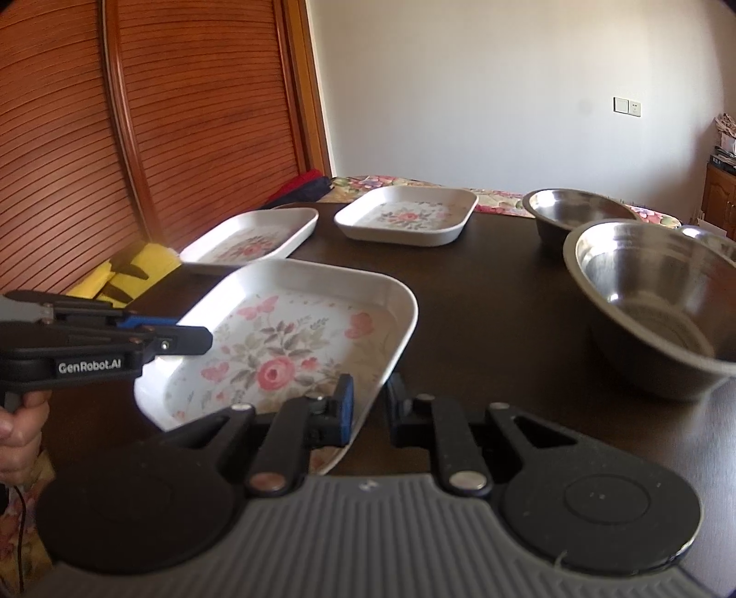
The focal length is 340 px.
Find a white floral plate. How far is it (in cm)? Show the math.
Pixel: (428, 216)
Opposite edges: (337, 213), (469, 218)
Size in pixels = √((469 − 337)² + (218 − 213)²) = 132 px
Real size ≈ 15.4 cm
Distance from the camera = focal length × real size / size in pixels = 340 × 15.4 / 132 = 39.7 cm
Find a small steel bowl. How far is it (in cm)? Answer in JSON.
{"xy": [663, 293], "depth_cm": 19.7}
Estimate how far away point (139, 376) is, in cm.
13.5
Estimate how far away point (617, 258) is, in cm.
20.8
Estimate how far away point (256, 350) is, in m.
0.183
